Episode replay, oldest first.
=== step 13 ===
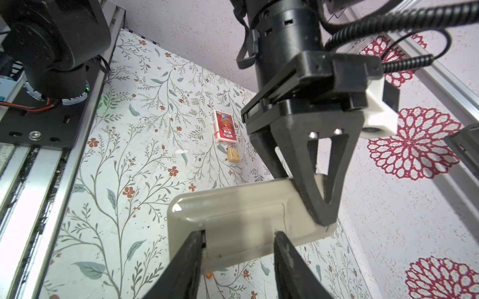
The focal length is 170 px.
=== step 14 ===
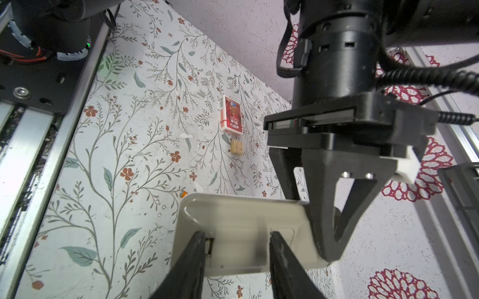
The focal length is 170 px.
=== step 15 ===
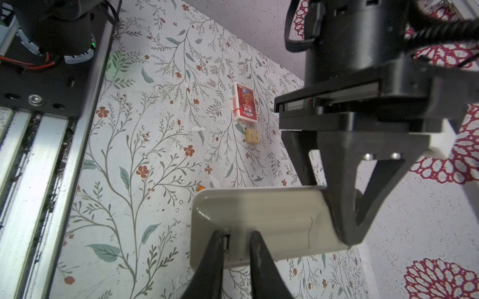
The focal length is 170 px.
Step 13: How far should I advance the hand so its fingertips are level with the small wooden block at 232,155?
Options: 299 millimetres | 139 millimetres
299 millimetres
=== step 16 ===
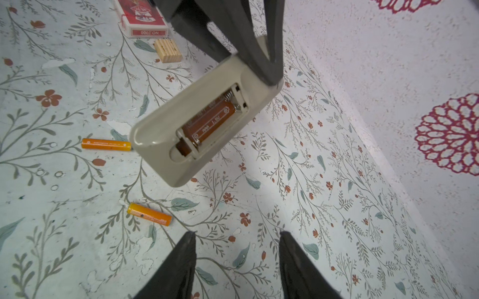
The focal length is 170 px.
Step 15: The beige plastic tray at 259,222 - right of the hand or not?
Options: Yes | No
Yes
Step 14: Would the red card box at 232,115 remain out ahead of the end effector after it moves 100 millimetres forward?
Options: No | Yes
Yes
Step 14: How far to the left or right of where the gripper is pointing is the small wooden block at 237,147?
Right: 3 millimetres
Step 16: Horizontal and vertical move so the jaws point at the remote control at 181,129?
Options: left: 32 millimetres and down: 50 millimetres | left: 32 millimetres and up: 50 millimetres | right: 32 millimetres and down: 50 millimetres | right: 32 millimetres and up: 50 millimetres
left: 32 millimetres and up: 50 millimetres
